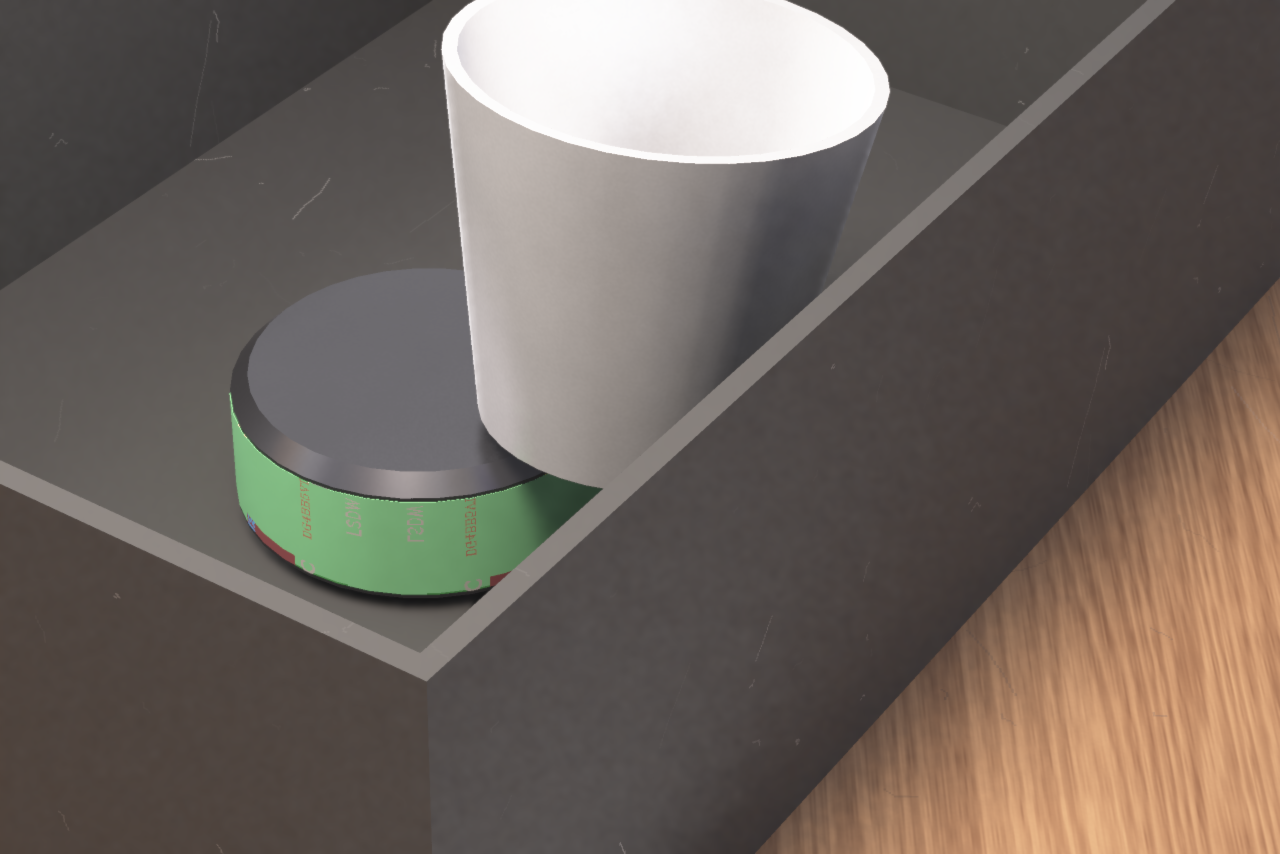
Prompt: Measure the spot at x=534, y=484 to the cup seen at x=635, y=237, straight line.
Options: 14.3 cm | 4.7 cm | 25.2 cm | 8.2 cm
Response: 8.2 cm

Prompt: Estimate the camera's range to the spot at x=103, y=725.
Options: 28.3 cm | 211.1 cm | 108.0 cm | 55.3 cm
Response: 55.3 cm

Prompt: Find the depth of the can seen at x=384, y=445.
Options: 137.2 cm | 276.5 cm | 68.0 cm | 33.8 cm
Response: 68.0 cm

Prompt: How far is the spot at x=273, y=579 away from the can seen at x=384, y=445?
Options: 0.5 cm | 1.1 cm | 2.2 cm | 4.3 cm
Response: 4.3 cm

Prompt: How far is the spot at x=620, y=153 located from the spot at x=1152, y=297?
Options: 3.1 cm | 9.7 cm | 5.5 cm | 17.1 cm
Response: 17.1 cm

